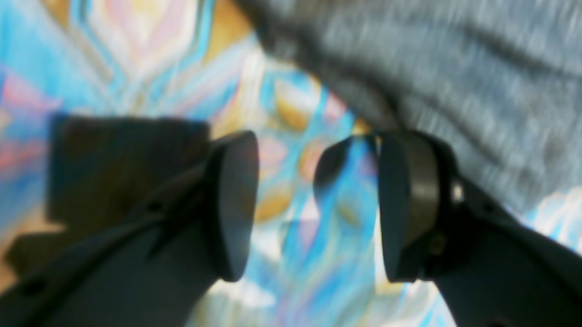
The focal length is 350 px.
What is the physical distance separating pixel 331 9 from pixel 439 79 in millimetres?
45

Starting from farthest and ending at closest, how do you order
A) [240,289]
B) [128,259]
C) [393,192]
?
[240,289], [393,192], [128,259]

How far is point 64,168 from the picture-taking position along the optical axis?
0.345 ft

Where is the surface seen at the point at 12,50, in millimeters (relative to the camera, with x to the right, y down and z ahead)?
(-72, -29, 100)

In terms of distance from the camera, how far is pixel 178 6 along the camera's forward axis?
0.106m

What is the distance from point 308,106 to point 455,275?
6.7 centimetres

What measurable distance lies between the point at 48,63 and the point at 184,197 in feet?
0.184

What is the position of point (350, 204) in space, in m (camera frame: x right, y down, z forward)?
(0.022, 0.015, 0.123)

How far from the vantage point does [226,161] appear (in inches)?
3.42

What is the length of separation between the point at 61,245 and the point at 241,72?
0.072 m

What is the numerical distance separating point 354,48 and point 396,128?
31mm

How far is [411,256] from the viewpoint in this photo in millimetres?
85

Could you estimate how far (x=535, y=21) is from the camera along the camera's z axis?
0.120 m

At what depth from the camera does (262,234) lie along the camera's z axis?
0.388 ft

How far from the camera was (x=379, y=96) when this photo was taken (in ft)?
0.389

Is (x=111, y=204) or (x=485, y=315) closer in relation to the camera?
(x=485, y=315)

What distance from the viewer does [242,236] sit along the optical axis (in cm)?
9.6

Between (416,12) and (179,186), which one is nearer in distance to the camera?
(179,186)

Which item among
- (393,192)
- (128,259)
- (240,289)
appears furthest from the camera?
(240,289)

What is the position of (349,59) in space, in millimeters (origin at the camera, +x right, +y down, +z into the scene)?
(19, -34, 114)

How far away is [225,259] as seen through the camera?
0.295 feet

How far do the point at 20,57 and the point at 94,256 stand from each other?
68 millimetres

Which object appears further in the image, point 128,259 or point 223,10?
point 223,10
